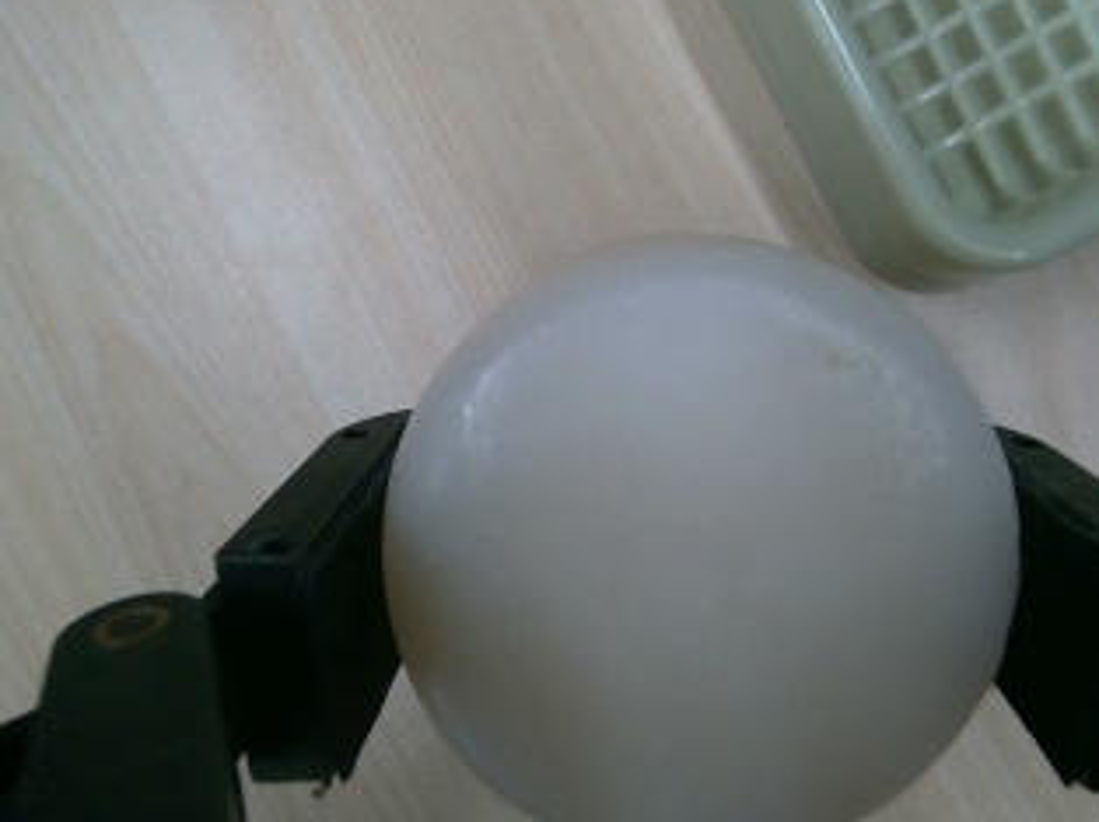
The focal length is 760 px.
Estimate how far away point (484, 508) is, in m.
0.071
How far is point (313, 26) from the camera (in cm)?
16.1
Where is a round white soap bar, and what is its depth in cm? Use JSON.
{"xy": [701, 526], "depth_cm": 6.9}
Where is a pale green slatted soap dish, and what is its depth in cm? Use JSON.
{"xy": [1006, 110], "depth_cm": 14.8}
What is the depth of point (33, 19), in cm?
16.2
